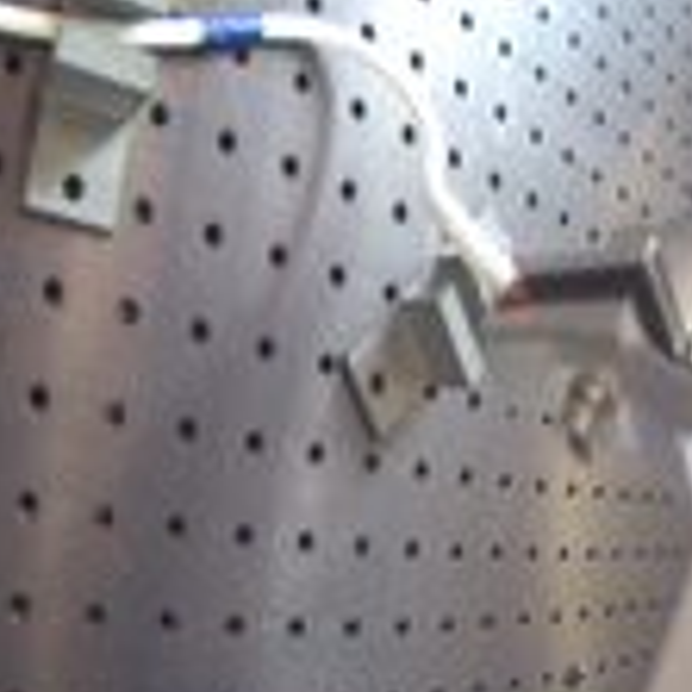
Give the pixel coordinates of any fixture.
420,370
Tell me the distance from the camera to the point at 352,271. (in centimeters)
Around 24.4 centimetres
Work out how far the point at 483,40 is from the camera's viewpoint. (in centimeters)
Around 28.0 centimetres
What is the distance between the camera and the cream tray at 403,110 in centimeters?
Not visible
